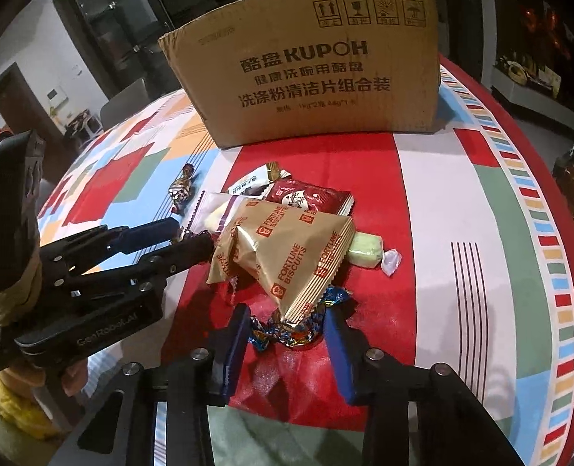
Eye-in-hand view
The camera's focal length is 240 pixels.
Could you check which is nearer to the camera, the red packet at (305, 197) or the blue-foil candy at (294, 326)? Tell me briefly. That would be the blue-foil candy.
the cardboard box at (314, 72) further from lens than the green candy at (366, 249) yep
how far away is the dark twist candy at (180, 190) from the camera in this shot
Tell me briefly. About 0.211 metres from the camera.
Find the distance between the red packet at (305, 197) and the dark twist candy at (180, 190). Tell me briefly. approx 0.130 metres
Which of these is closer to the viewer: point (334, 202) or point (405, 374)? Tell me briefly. I'd say point (405, 374).
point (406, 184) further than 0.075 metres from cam yep
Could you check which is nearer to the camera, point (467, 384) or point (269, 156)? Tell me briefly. Point (467, 384) is the nearer one.
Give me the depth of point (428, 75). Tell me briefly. Estimated at 0.135 metres.
